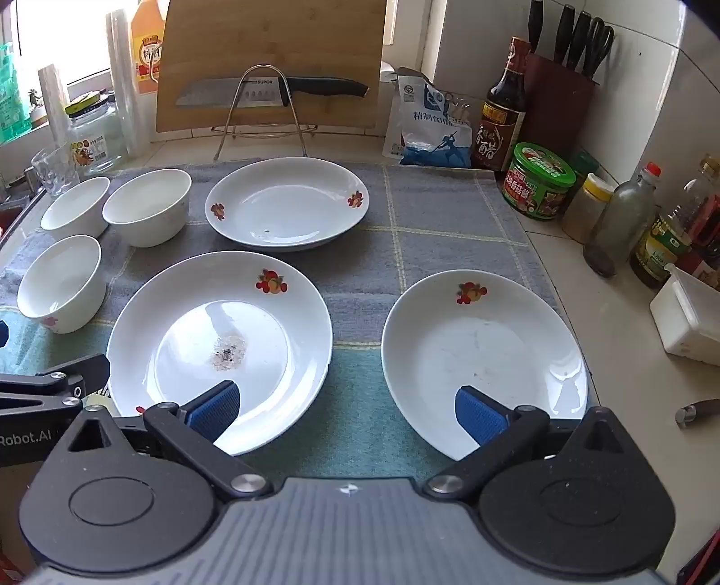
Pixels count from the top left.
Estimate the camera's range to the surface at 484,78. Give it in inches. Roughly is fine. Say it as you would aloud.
eighteen inches
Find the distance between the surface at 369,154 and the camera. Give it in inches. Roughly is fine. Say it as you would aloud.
nineteen inches
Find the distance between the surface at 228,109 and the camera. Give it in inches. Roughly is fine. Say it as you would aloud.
seventeen inches
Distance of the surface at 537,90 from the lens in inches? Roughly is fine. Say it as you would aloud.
fifteen inches
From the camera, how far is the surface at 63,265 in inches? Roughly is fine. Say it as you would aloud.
ten inches
